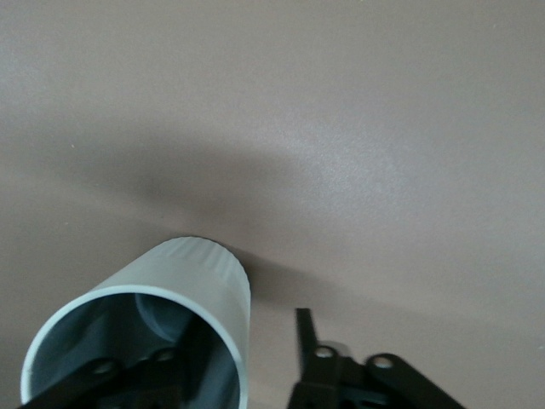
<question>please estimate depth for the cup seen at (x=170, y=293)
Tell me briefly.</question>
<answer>The estimated depth of the cup seen at (x=170, y=293) from the camera is 123 mm.</answer>
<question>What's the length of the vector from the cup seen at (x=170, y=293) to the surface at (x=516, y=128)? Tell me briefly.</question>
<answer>From the cup seen at (x=170, y=293) to the surface at (x=516, y=128) it is 221 mm.</answer>
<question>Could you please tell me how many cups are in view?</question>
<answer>There is one cup in view.</answer>
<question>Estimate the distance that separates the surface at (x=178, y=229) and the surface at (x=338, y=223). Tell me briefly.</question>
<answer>The surface at (x=178, y=229) and the surface at (x=338, y=223) are 101 mm apart.</answer>
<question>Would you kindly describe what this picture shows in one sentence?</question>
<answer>A pale, cup-like container lies on its side on a plain greyish-beige surface, with one black gripper finger reaching into its open end and another outside it.</answer>
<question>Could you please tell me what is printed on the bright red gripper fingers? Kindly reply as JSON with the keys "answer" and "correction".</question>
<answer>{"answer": null, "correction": "The gripper fingers are black rather than bright red, and no printing can be seen on them."}</answer>
